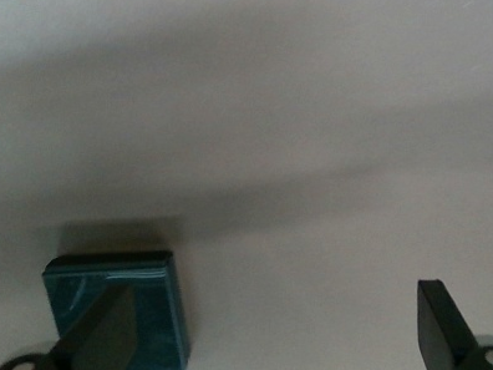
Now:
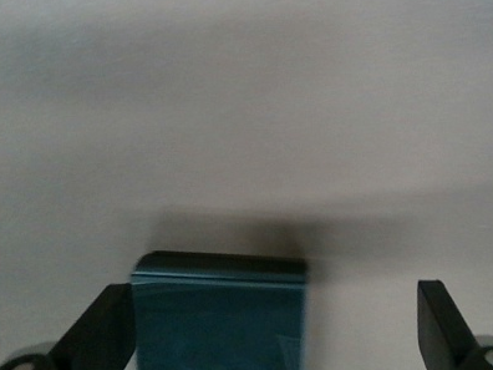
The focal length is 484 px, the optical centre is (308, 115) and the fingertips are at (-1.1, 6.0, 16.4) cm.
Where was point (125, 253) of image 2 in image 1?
[37, 258]
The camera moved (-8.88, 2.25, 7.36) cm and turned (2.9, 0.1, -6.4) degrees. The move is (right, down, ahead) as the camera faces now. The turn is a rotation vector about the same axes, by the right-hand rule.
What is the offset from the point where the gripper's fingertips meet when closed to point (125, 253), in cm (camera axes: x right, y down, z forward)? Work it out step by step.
Match in image 1: (37, 258)
Lens distortion: small
Corrected for the turn = (37, 258) rotated by (-2.9, -0.1, 6.4) degrees = (16, 253)
Parallax in x = 16 - 125 = -109 px
Pixels from centre = 16 - 308 = -292 px
Depth = (focal length * move right - pixels from centre * move ahead) / parallax = (484 * (-8.88) - (-292) * 7.36) / (-109) = (-4297.92 - (-2149.12)) / (-109) = -2148.8 / (-109) = 19.7 cm
Right of the camera = (x - centre x) * depth / focal length = (125 - 308) * 19.7 / 484 = -7.4 cm
Down from the camera = (y - centre y) * depth / focal length = (253 - 115) * 19.7 / 484 = 5.6 cm
Offset = (right, down, depth) - fingertips = (-7.4, 5.6, 19.7) - (-1.1, 6.0, 16.4) = (-6.3, -0.4, 3.3) cm
Between the fingers? no
